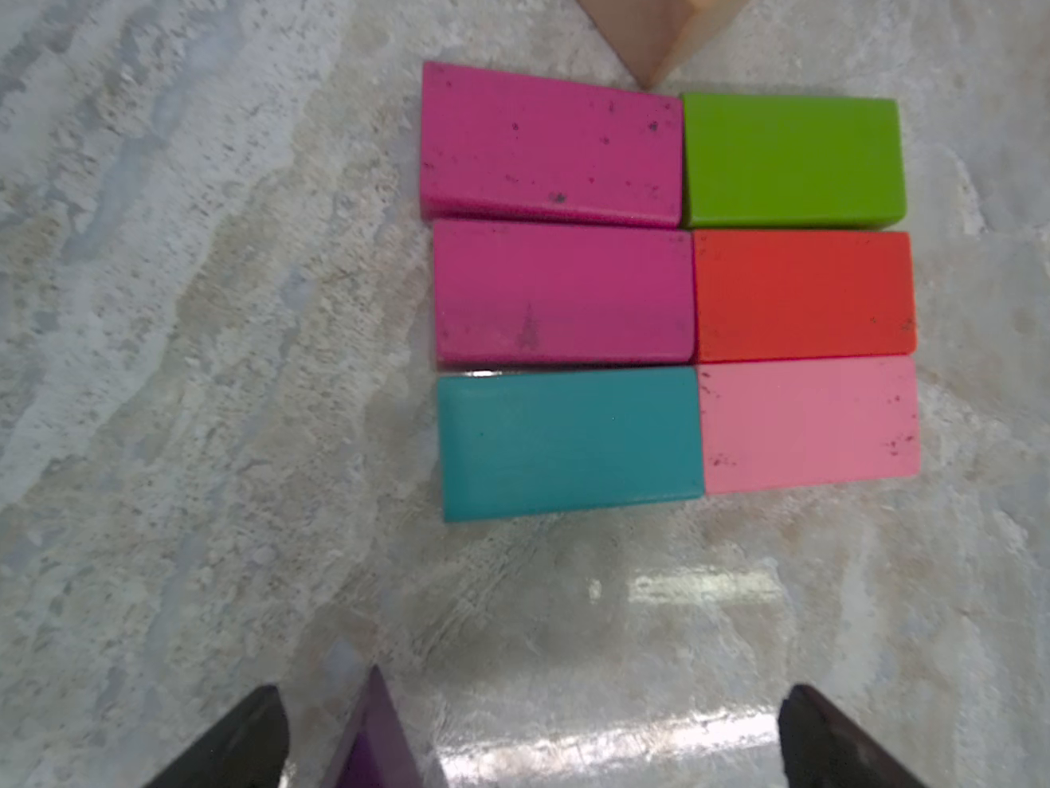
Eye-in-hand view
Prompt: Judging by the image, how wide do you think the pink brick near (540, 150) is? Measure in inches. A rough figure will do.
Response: From the image, the width of the pink brick near (540, 150) is estimated at 1 inch.

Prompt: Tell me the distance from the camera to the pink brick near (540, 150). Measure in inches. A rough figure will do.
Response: The pink brick near (540, 150) is at a depth of 5 inches.

